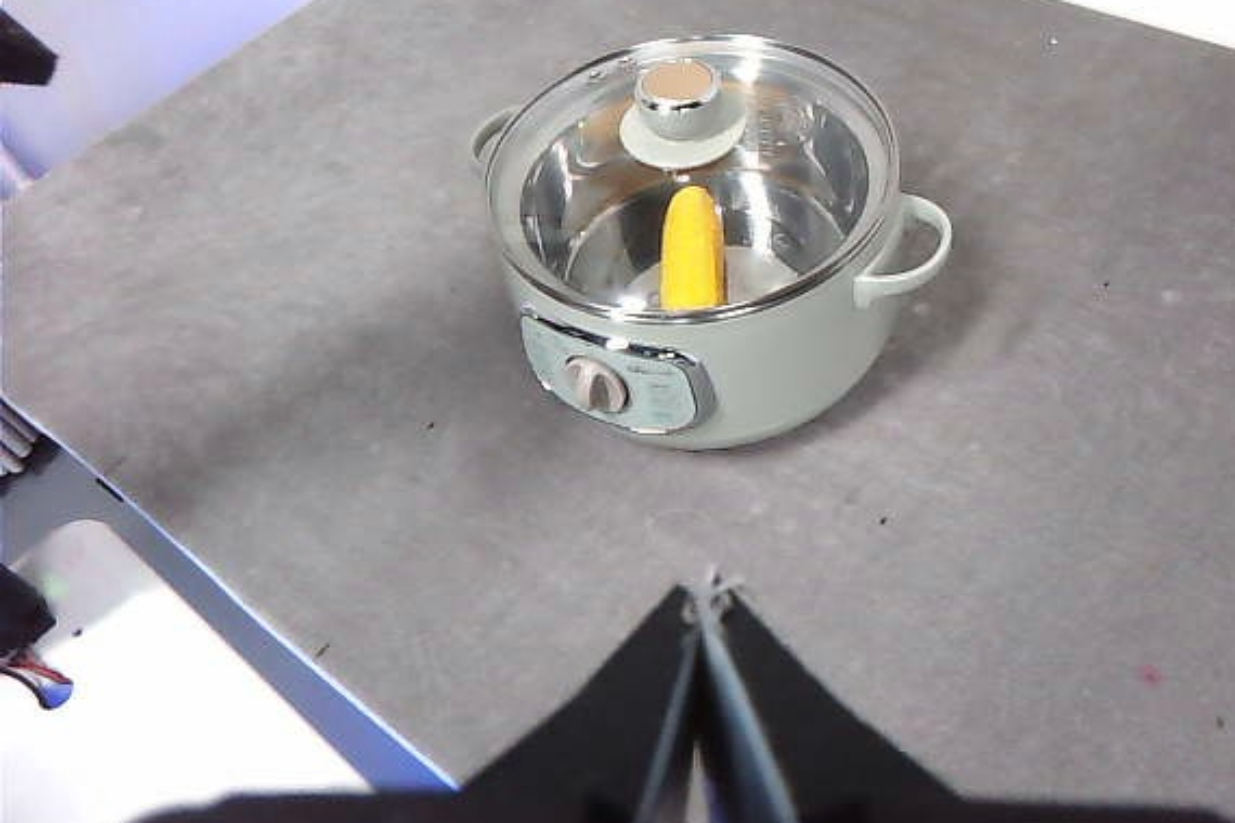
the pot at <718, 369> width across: 24.3cm
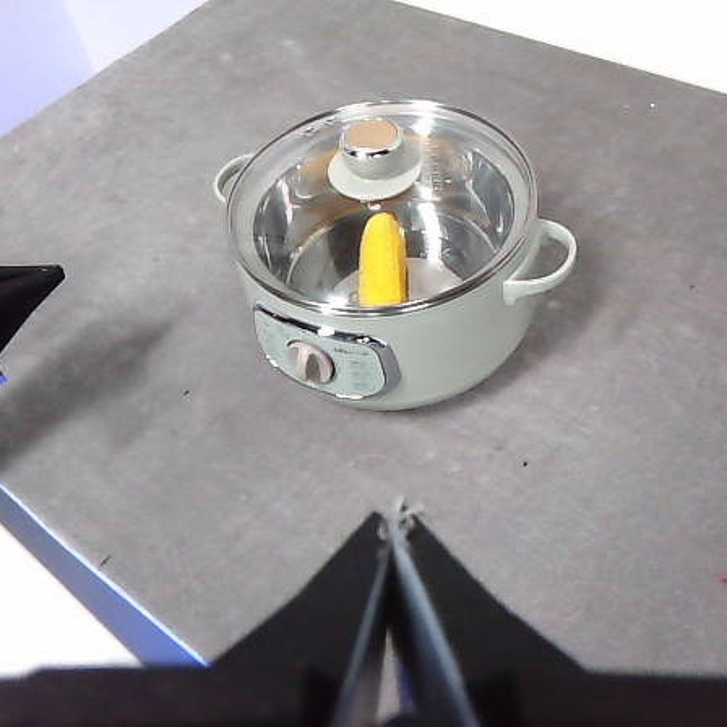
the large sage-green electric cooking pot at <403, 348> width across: 24.0cm
